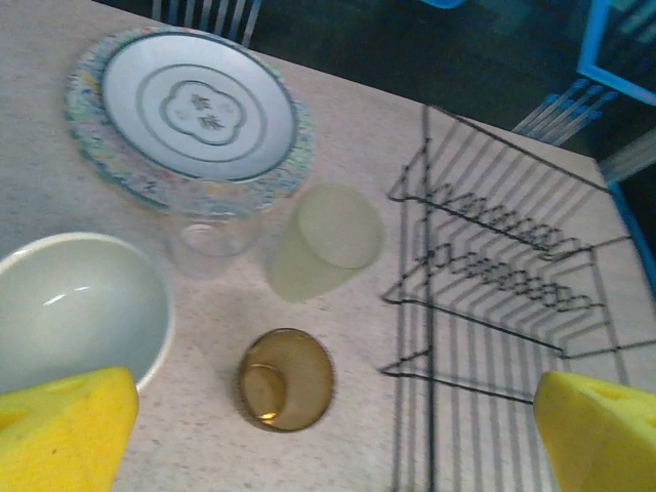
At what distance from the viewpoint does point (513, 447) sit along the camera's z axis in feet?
1.418

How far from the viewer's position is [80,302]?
1.054 feet

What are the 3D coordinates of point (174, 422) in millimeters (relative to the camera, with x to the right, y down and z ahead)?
(-121, 140, 313)

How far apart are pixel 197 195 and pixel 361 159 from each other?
0.792 feet

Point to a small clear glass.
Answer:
(210, 238)

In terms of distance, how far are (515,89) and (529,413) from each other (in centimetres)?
49.0

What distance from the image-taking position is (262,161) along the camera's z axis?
16.86 inches

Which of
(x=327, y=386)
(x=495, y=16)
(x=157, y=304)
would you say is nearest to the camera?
(x=157, y=304)

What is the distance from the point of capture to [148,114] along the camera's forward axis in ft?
1.314

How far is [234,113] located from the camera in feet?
1.468

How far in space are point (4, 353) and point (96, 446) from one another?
0.283 m

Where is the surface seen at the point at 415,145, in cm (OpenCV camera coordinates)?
(13.1, -15.0, 59.4)

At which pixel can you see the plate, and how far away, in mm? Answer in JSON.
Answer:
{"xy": [190, 108], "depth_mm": 426}

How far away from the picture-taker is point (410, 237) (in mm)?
506

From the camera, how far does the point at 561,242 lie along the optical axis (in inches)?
24.52

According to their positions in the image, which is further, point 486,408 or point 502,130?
point 502,130

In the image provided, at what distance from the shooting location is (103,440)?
0.082 m

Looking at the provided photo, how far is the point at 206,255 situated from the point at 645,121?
84.7 centimetres
